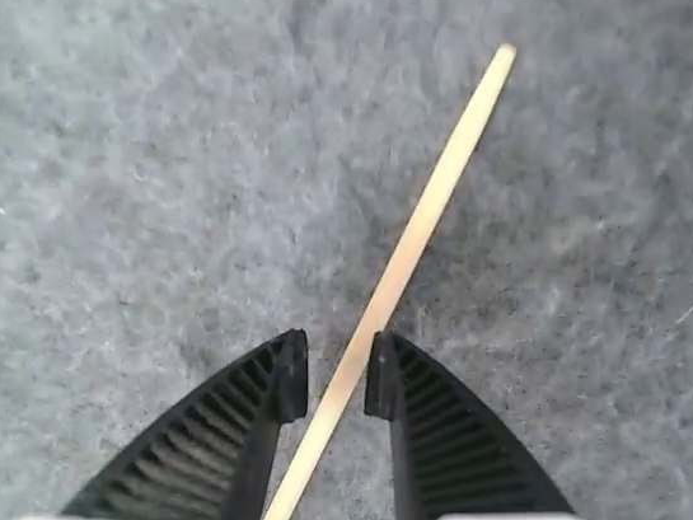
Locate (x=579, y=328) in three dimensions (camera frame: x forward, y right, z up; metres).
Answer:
(0.136, 0.056, -0.016)

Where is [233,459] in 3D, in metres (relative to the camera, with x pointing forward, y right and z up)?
(0.091, -0.018, -0.032)

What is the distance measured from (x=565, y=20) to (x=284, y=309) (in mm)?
91

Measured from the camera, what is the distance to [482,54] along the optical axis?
0.13 metres

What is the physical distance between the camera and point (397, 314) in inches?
5.39

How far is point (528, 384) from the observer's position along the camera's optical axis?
13.9cm

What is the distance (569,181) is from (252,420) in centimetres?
8.7

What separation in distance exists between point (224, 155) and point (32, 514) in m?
0.10

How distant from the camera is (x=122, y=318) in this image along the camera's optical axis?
0.14m

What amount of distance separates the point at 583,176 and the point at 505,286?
3.1 cm

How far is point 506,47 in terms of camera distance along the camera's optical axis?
0.13 meters

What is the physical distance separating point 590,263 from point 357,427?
69 mm

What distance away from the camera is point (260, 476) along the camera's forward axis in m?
0.10

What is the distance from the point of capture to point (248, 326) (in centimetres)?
13.8

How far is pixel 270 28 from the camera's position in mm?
127

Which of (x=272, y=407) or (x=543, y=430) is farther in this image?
(x=543, y=430)

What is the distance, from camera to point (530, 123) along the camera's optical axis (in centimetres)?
12.9

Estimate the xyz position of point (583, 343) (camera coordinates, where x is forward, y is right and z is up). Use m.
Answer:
(0.137, 0.057, -0.020)

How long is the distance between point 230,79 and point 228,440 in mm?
78

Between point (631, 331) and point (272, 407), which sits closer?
point (272, 407)
